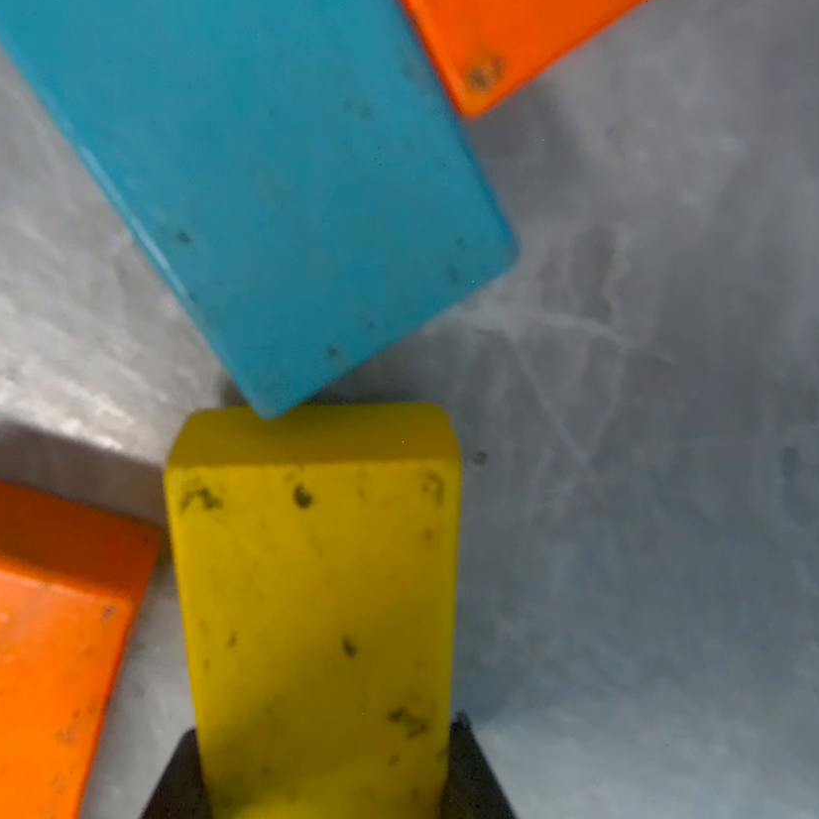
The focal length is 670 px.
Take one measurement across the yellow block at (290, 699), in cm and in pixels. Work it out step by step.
Physical size ≈ 3.0 cm
Edge pixels: (194, 699), (450, 699)
Size in pixels = 450 − 194 = 256 px
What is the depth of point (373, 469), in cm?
6.7
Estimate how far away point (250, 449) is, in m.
0.069
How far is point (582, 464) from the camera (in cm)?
8.7
